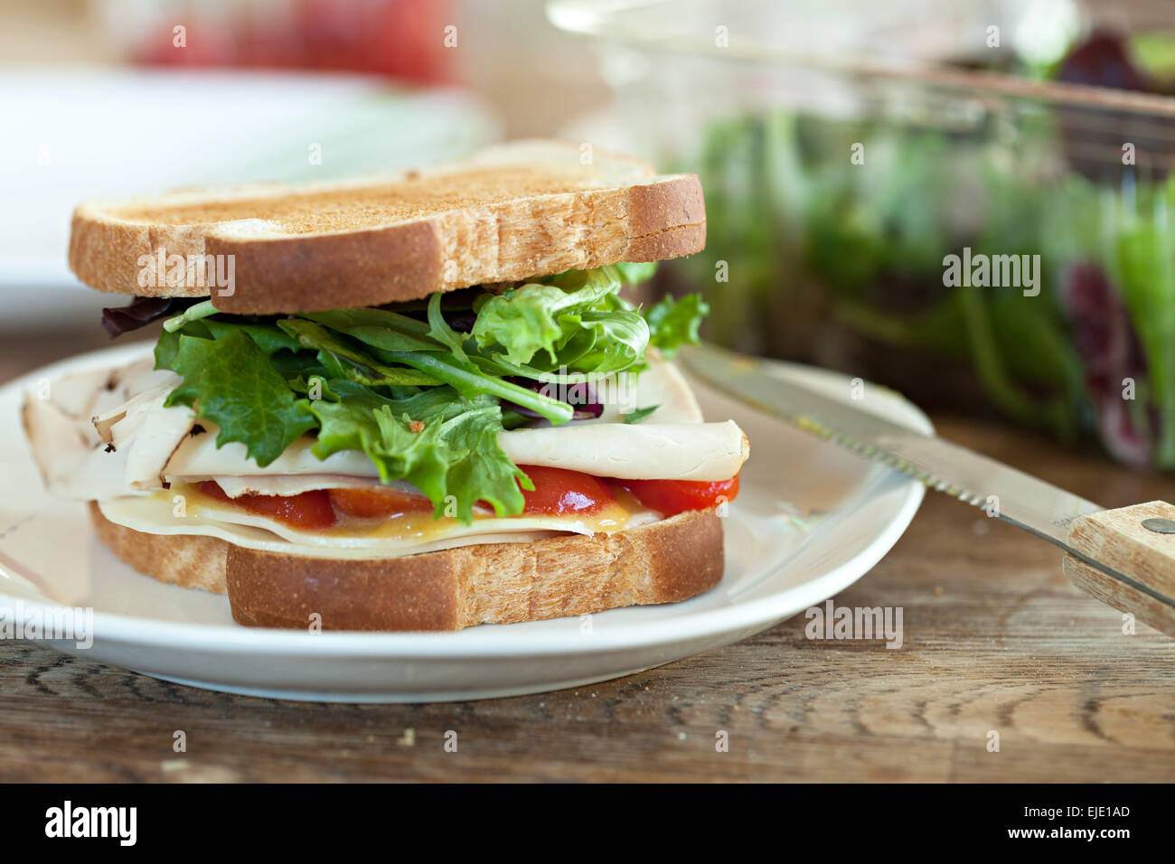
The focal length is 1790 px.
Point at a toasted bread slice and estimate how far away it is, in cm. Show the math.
Position in the image: (394, 230)
Edge pixels: (70, 258), (704, 207)
Size in the image = sqrt((704 - 70)^2 + (258 - 207)^2) = 636 px
Real size: about 12.2 cm
Distance = focal length * real size / size in the image = 1790 * 12.2 / 636 = 34.3 cm
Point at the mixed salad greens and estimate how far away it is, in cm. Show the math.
Position in the image: (418, 376)
Edge pixels: (169, 395), (696, 339)
Size in the image = sqrt((696 - 169)^2 + (395 - 339)^2) = 530 px
Real size: about 9.9 cm
Distance = focal length * real size / size in the image = 1790 * 9.9 / 530 = 33.4 cm
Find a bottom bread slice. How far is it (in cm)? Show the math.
Position in the image: (438, 574)
Edge pixels: (124, 559), (720, 574)
Size in the image = sqrt((720 - 124)^2 + (574 - 559)^2) = 596 px
Real size: about 11.2 cm
Distance = focal length * real size / size in the image = 1790 * 11.2 / 596 = 33.6 cm
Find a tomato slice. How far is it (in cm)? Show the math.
Position in the image: (282, 507)
Edge pixels: (200, 491), (336, 516)
Size in the image = sqrt((336 - 200)^2 + (516 - 491)^2) = 138 px
Real size: about 2.6 cm
Distance = focal length * real size / size in the image = 1790 * 2.6 / 138 = 33.7 cm
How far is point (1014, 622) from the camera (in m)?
0.353
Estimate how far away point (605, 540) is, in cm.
34.1
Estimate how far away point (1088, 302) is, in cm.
44.3
